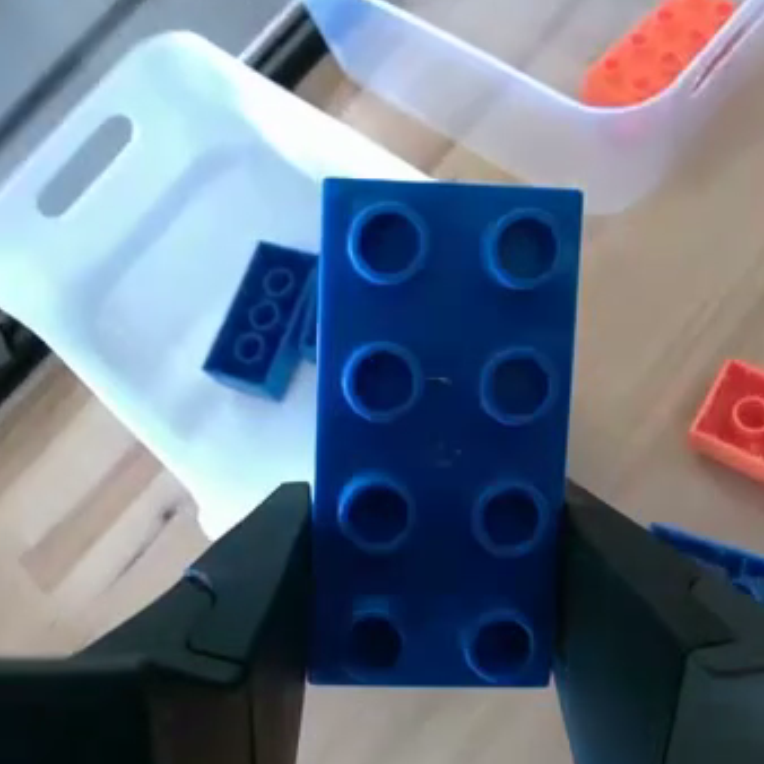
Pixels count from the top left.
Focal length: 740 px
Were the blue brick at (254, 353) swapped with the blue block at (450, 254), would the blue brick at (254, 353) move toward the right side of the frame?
Yes

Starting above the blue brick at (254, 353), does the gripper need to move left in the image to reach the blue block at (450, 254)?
No

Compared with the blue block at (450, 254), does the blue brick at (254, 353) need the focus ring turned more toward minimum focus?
No

